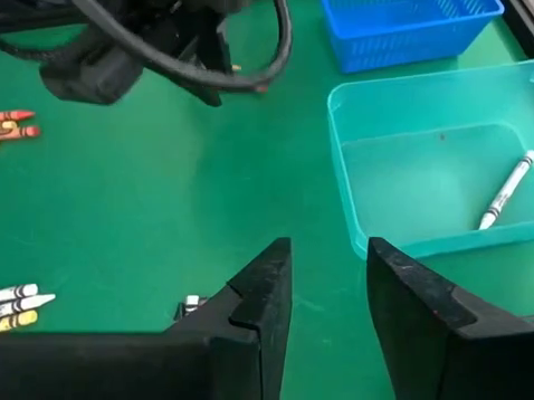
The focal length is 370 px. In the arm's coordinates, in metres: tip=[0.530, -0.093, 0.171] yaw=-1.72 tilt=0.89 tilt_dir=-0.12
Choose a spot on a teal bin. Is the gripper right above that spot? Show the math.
Teal bin: pixel (483, 165)
Going straight down, the gripper lands at: (324, 342)
Error right in the picture ≈ 0.139 m
Error up in the picture ≈ 0.139 m
Picture right, in the arm's axes = (cos(yaw), sin(yaw)) = (cos(-1.72), sin(-1.72)) = (-0.149, -0.989)
Picture up, in the arm's axes = (-sin(yaw), cos(yaw)) = (0.989, -0.149)
Move = error right · picture right + error up · picture up = 0.139 · (-0.149, -0.989) + 0.139 · (0.989, -0.149) = (0.117, -0.158) m
New position = tip + move = (0.530, -0.093) + (0.117, -0.158) = (0.647, -0.251) m
Length of the move = √(0.117² + (-0.158)²) = 0.197 m
Lined up (within 0.02 m)? 0.197 ≥ 0.02, so no
